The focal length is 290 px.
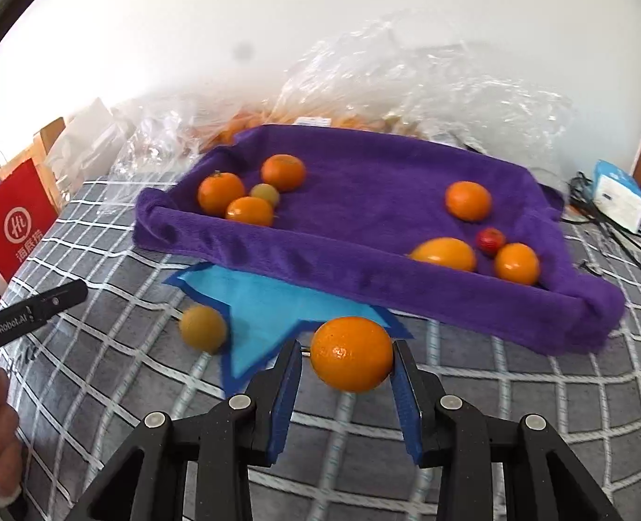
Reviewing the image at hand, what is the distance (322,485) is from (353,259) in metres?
0.120

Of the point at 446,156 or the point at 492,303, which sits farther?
the point at 446,156

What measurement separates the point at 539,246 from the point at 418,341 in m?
0.137

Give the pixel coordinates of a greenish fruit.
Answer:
(265,193)

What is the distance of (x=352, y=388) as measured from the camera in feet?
0.333

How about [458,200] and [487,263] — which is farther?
[458,200]

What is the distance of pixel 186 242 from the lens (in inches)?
8.25

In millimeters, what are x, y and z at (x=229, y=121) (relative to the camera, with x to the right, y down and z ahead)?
(-129, -191, 352)

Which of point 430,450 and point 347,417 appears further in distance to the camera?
point 347,417

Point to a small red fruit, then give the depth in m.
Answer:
(490, 240), 0.190 m

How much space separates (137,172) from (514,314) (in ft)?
1.455

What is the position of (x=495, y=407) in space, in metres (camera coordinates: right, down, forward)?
(0.091, 0.077, 0.117)

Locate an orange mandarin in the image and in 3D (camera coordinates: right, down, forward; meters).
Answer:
(352, 354), at (0.011, 0.034, 0.100)

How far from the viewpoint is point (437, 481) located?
0.095 meters

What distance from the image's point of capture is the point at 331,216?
23.9 centimetres

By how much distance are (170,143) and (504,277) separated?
407 millimetres

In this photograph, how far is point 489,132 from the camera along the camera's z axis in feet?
1.066

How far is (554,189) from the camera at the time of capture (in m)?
0.239

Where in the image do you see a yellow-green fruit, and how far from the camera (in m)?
(203, 329), 0.147 m

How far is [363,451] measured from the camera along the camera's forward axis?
0.366ft

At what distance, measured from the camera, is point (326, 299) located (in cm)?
18.1

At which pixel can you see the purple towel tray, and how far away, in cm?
[340,260], 16.6 cm

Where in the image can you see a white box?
(618, 194)
